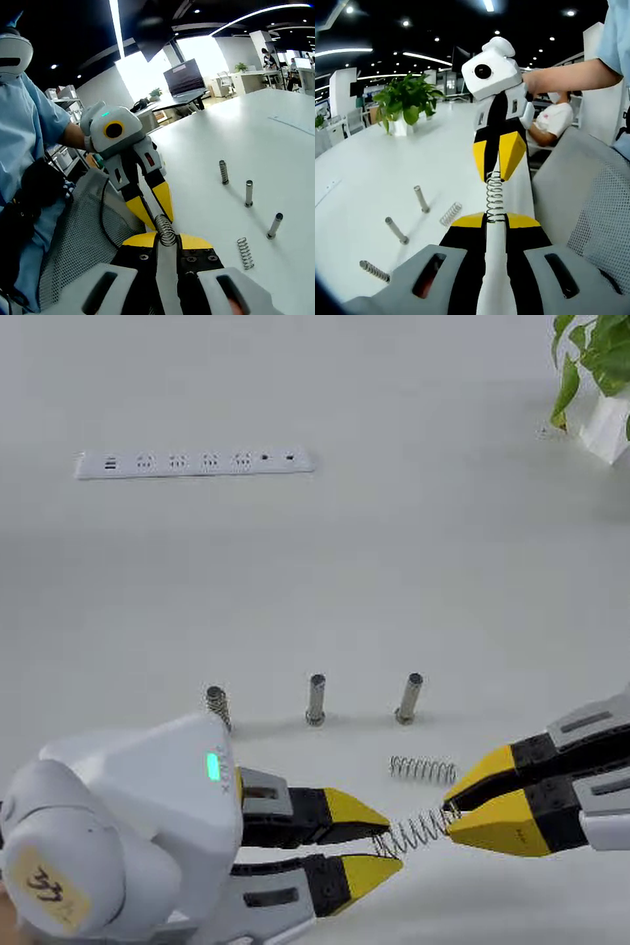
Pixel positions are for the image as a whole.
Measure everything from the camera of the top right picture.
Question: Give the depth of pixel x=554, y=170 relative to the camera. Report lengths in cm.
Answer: 24.0 cm

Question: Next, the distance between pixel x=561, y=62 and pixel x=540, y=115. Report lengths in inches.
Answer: 175.7 in

